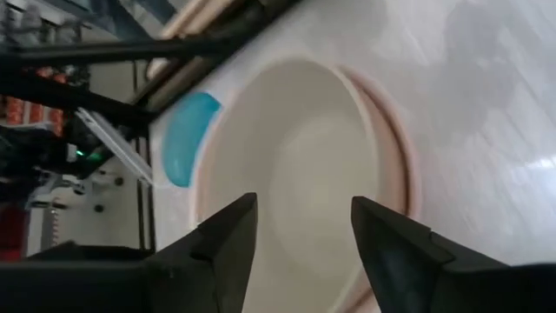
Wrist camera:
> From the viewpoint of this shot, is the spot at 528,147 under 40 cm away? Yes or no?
Yes
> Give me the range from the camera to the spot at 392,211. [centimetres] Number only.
8.7
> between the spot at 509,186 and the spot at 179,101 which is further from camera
spot at 179,101
